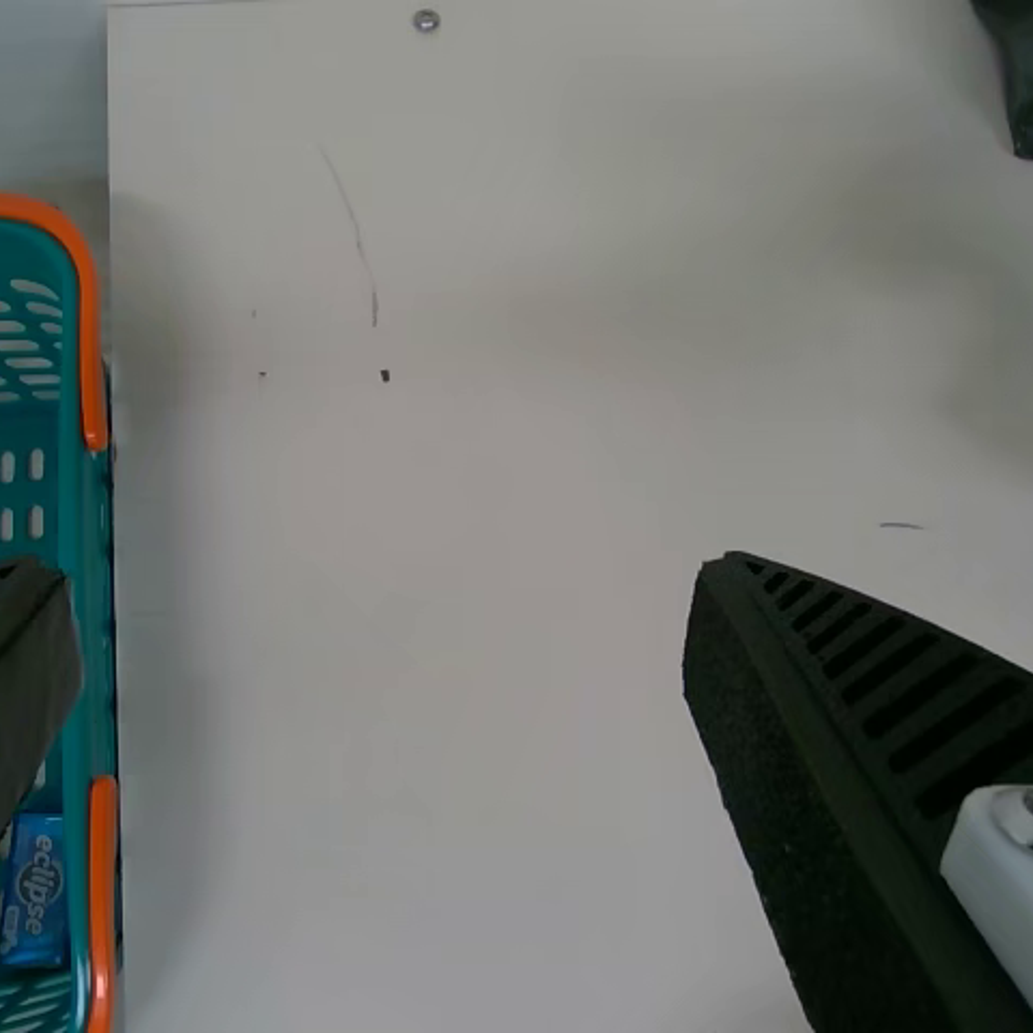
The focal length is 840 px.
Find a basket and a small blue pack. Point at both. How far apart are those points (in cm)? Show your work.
Basket: pixel (89, 517), depth ≈ 32.4 cm
Small blue pack: pixel (33, 896), depth ≈ 44.0 cm
Gap across the image ≈ 21.8 cm
Depth gap = 44.0 − 32.4 = 11.6 cm
Distance = √(gap across the image² + depth gap²) = √(21.8² + 11.6²) = 24.7 cm
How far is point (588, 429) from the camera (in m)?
0.40
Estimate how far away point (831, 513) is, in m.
0.40
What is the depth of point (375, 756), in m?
0.36
